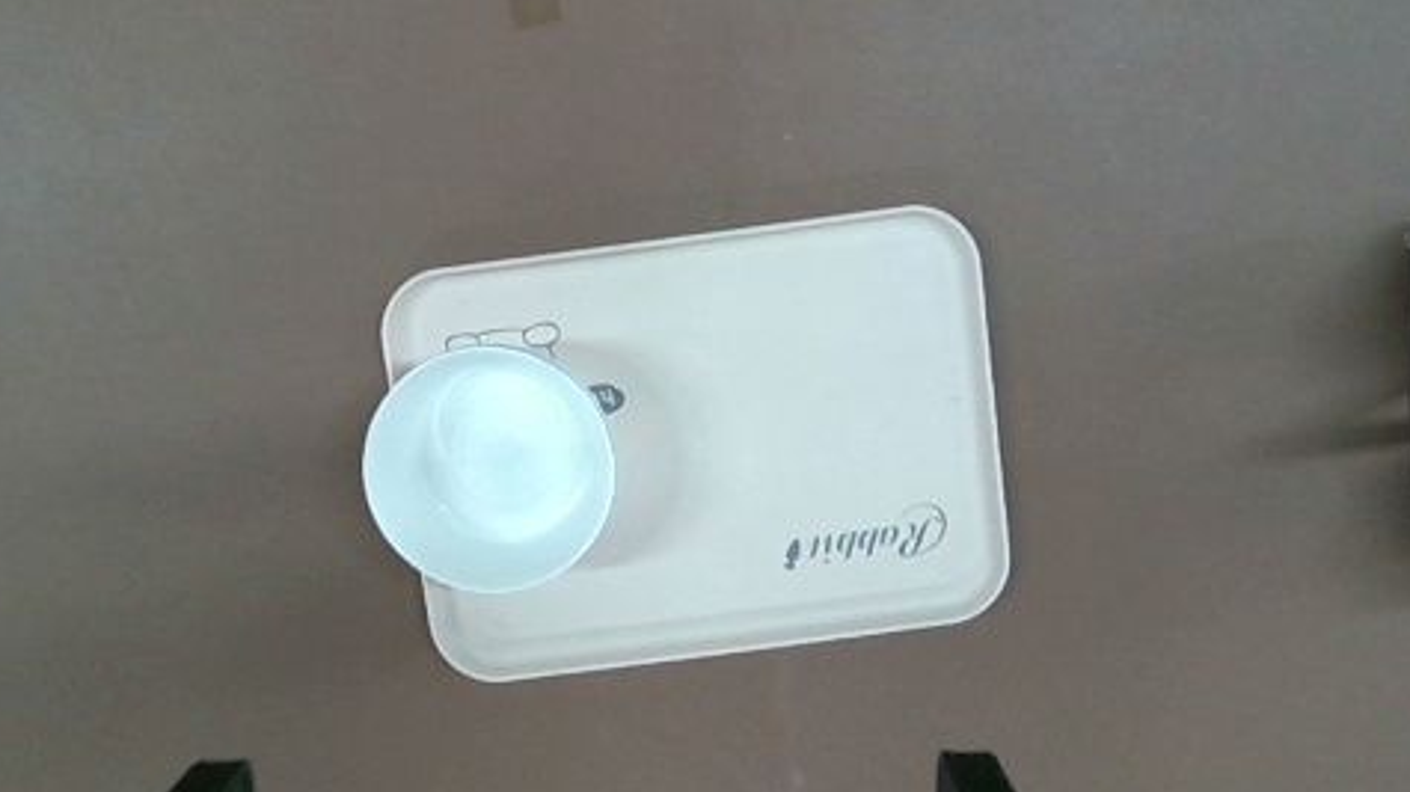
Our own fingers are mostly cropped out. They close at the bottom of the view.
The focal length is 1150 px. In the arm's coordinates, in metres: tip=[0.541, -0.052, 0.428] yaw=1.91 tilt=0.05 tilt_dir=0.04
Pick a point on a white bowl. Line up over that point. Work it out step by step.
White bowl: at (491, 446)
Spot straight below the gripper: (668, 346)
Error right in the image ≈ -0.090 m
Error up in the image ≈ -0.047 m
Image right, in the arm's axes = (cos(yaw), sin(yaw)) = (cos(1.91), sin(1.91)) = (-0.333, 0.943)
Image up, in the arm's axes = (-sin(yaw), cos(yaw)) = (-0.943, -0.333)
Move = error right × image right + error up × image up = -0.090 × (-0.333, 0.943) + (-0.047) × (-0.943, -0.333) = (0.074, -0.069) m
Target = tip + move = (0.541, -0.052) + (0.074, -0.069) = (0.615, -0.121) m
Distance to move = √(0.074² + (-0.069)²) = 0.101 m
Already lined up (within 0.02 m)? 0.101 ≥ 0.02, so no
